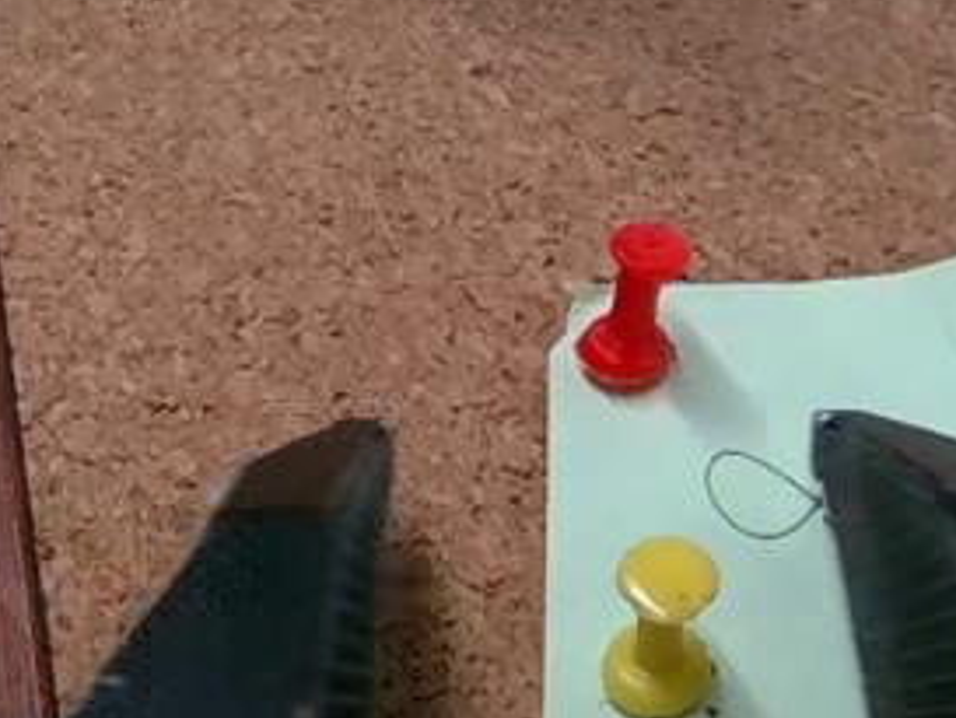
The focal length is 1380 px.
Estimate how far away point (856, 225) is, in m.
0.133
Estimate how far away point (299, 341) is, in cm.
12.5
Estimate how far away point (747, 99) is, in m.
0.148
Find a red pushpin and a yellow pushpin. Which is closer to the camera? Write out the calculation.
Red pushpin: at (628, 313), depth: about 11.5 cm
Yellow pushpin: at (660, 632), depth: about 9.2 cm
Depths: 9.2 < 11.5
Closer: yellow pushpin
